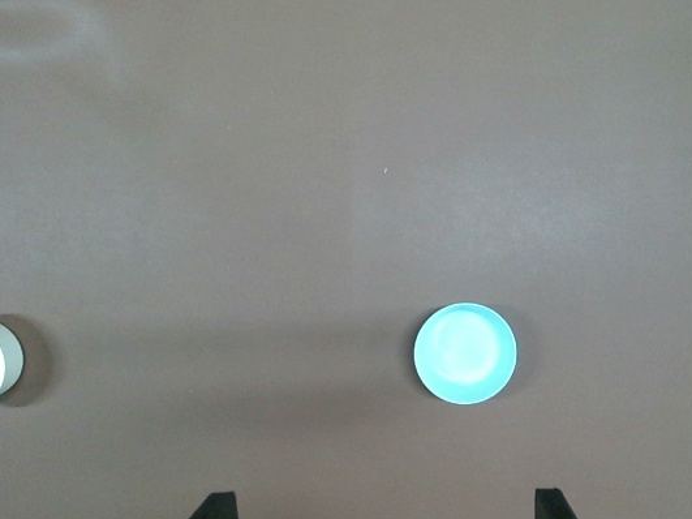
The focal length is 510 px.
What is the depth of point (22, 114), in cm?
59.3
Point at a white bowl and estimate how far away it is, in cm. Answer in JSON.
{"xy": [7, 360], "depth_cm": 58.3}
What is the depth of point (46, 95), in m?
0.590
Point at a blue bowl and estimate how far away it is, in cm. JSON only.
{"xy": [465, 354], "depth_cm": 61.2}
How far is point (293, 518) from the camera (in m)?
0.637
